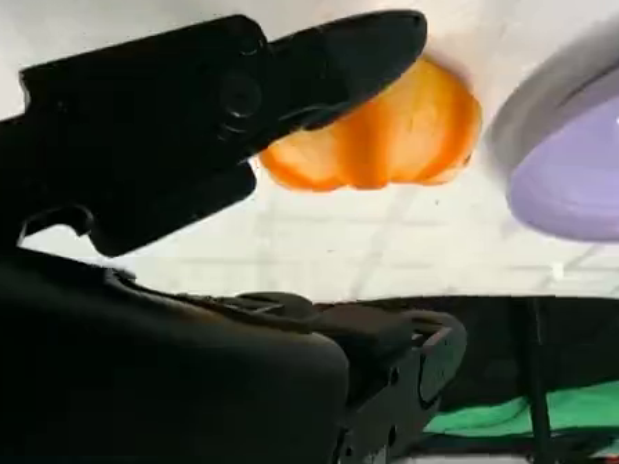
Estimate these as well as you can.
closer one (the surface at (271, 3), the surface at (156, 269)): The surface at (271, 3)
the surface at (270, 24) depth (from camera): 0.216m
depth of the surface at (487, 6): 0.204m
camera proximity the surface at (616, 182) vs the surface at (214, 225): The surface at (616, 182)
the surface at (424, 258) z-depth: 0.457m
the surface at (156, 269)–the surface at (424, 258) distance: 0.233m
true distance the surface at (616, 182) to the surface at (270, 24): 0.232m
